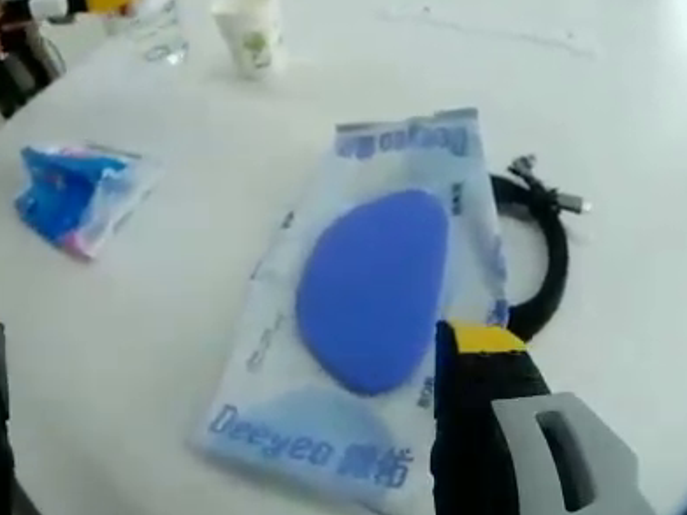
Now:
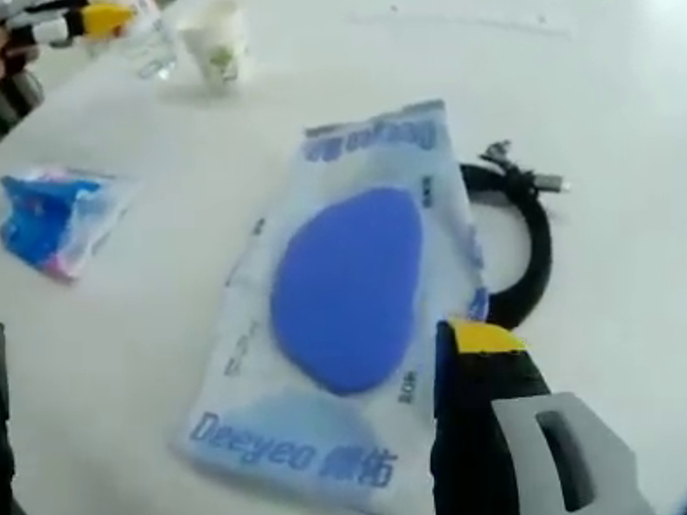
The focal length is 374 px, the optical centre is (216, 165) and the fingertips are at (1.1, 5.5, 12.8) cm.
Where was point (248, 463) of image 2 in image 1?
[268, 457]
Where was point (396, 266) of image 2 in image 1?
[423, 270]
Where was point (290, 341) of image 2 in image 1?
[315, 339]
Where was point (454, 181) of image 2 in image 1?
[483, 191]
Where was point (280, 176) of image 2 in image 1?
[310, 171]
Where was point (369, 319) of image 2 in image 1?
[394, 321]
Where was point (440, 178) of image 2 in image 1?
[470, 186]
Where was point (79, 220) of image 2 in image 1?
[103, 198]
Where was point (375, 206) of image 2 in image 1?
[404, 209]
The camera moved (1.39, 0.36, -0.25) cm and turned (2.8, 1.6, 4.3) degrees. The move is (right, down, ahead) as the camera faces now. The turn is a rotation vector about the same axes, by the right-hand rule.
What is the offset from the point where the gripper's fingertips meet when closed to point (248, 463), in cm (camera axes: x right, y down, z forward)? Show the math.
Match in image 1: (268, 457)
Lens distortion: too large to triangulate
Estimated depth ≈ 11.2 cm
Right of the camera ≈ 1.2 cm
Down from the camera ≈ 11.8 cm
Offset = (right, down, depth) - fingertips = (1.2, 11.8, 11.2) - (1.1, 5.5, 12.8) = (0.1, 6.3, -1.6) cm
If I closed now, would that point be between the fingertips? no
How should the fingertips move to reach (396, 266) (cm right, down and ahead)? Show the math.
Match in image 1: (423, 270)
Lens distortion: too large to triangulate
Estimated depth ≈ 15.7 cm
Right of the camera ≈ 8.4 cm
Down from the camera ≈ 4.8 cm
Offset = (right, down, depth) - fingertips = (8.4, 4.8, 15.7) - (1.1, 5.5, 12.8) = (7.3, -0.7, 2.9) cm
If I closed now, would that point be between the fingertips? no
